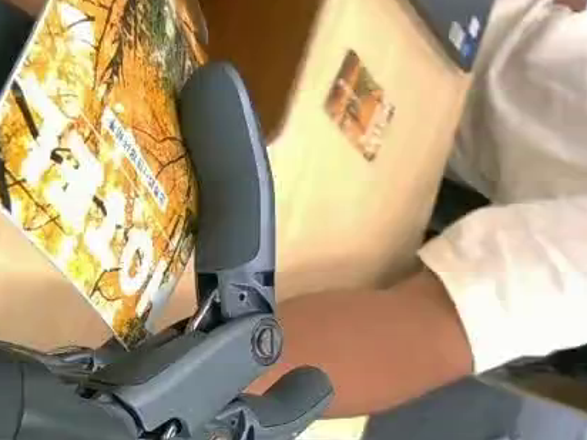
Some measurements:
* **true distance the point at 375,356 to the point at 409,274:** 0.170 metres
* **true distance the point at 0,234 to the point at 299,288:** 0.243 metres
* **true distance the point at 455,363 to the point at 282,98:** 0.333 metres
